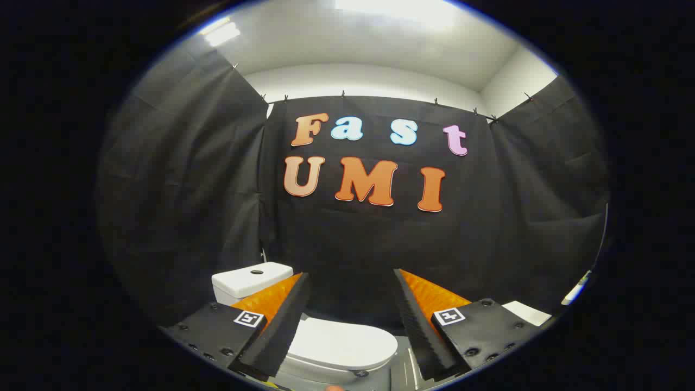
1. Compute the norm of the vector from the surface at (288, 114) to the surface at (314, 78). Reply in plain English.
From the surface at (288, 114) to the surface at (314, 78) it is 2.1 ft.
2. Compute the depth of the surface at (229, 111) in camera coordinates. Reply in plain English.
The range from the camera to the surface at (229, 111) is 2.9 ft.
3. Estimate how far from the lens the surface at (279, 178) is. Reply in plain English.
The surface at (279, 178) sits 4.2 ft from the camera.
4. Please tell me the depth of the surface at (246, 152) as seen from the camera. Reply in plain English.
The scene depth at the surface at (246, 152) is 3.9 ft.
